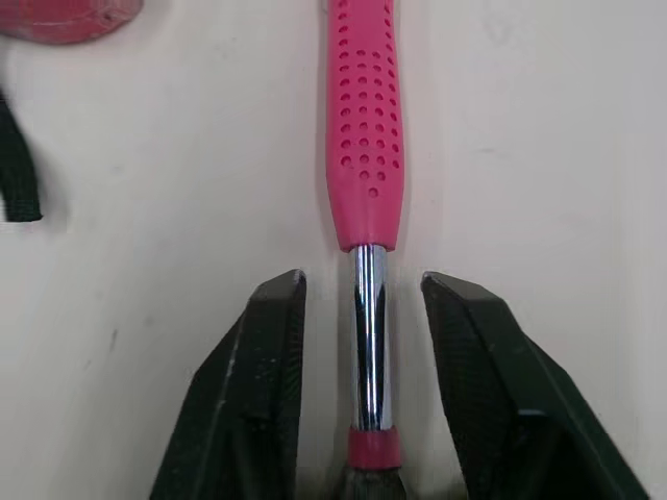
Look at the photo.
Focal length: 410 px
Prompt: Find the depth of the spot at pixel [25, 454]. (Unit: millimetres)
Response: 92 mm

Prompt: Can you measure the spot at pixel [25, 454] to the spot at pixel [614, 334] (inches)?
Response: 5.8 in

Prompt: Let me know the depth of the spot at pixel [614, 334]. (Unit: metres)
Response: 0.104 m

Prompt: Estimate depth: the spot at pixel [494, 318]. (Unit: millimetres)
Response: 70 mm

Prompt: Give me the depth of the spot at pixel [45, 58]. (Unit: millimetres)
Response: 118 mm

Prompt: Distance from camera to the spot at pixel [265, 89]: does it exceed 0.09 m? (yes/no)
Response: Yes

